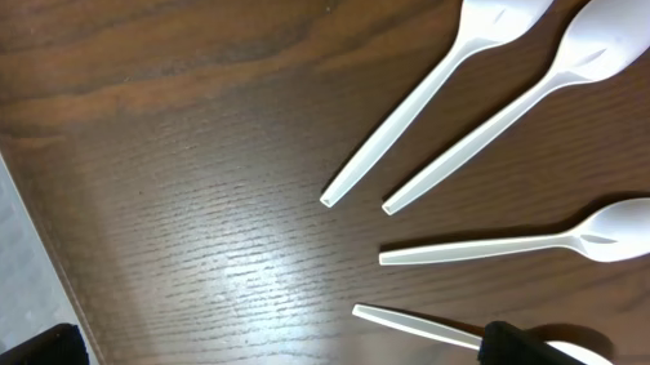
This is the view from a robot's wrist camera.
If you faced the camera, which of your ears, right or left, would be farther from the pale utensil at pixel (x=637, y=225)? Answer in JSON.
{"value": "right"}
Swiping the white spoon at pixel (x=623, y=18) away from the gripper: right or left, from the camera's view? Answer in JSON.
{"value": "right"}
